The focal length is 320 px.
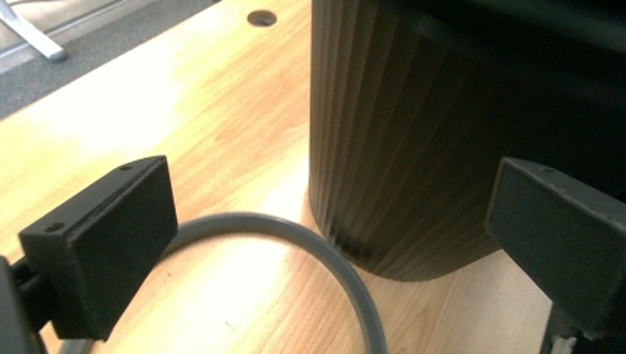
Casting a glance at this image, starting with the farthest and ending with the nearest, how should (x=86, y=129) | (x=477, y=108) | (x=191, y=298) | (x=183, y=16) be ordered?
(x=183, y=16) > (x=86, y=129) > (x=191, y=298) > (x=477, y=108)

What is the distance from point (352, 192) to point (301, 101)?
0.242 m

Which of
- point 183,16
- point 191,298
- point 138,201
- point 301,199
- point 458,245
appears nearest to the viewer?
point 138,201

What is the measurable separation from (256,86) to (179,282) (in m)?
0.269

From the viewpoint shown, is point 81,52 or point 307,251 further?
point 81,52

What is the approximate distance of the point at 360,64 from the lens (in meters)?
0.141

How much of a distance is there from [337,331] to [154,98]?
1.162 feet

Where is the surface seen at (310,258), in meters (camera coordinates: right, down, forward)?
(-0.002, 0.080, 0.315)

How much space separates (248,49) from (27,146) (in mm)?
301

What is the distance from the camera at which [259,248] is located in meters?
0.317

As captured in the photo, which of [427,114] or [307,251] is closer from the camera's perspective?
[427,114]

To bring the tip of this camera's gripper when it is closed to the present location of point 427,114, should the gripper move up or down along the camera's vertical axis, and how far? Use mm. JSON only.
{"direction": "up", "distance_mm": 21}

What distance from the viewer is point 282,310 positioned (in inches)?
11.32

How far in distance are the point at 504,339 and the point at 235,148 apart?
0.334 m

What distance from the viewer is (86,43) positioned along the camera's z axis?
1.395 m

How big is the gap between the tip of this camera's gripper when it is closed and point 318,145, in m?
0.127

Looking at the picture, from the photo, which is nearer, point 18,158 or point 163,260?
point 163,260

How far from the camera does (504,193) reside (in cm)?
8.7

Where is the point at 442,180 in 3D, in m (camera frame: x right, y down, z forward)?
(0.063, 0.002, 0.157)

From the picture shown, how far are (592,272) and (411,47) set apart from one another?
8.7 centimetres

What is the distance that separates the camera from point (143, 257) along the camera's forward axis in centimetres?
7.8

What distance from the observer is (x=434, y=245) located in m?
0.217

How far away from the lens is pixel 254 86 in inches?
17.27

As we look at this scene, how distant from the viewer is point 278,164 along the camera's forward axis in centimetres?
37.2

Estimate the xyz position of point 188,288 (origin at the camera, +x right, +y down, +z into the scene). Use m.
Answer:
(-0.114, 0.102, 0.292)

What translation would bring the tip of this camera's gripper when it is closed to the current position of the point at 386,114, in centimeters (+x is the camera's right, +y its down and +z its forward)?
(2.9, -2.4, 4.0)

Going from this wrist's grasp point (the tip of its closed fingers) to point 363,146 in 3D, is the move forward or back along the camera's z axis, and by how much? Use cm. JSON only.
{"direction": "forward", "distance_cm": 6.8}
